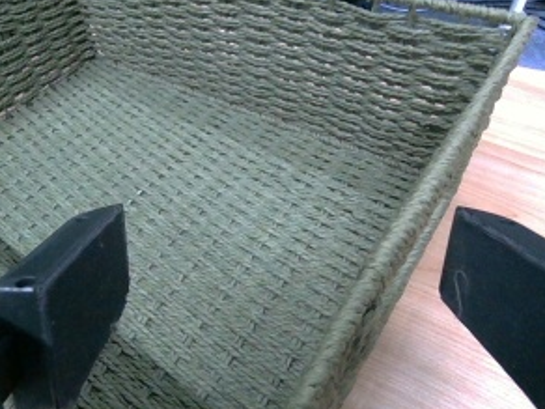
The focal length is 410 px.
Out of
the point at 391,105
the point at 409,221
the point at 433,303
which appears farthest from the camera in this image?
the point at 391,105

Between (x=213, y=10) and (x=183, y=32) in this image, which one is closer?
(x=213, y=10)

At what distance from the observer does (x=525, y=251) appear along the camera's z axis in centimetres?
7.6

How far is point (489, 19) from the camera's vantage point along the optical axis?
8.56 inches

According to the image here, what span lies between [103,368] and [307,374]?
0.516 ft

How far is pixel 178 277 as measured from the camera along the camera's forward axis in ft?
0.806

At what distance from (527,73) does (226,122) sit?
27.5cm

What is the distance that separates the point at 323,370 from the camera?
0.315ft

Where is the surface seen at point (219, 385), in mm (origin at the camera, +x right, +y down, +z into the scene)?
(-27, 92, 203)

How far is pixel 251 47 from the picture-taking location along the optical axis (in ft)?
0.998

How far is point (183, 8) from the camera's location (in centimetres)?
31.7

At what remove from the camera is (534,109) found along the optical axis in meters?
0.347

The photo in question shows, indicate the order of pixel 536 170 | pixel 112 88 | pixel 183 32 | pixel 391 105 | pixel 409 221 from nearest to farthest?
1. pixel 409 221
2. pixel 391 105
3. pixel 536 170
4. pixel 183 32
5. pixel 112 88

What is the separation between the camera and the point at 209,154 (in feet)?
1.046

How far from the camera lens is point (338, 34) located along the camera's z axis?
262mm

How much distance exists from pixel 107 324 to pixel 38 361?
0.065 feet

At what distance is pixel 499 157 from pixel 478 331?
264 mm

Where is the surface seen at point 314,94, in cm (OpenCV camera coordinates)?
(3.0, -8.1, 30.3)

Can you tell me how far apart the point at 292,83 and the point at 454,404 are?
228mm

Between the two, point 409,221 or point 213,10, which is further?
point 213,10

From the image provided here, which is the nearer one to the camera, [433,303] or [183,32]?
[433,303]

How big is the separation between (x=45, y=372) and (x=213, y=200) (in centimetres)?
22.5

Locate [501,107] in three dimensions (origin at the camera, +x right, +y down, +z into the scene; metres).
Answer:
(0.190, -0.081, 0.352)
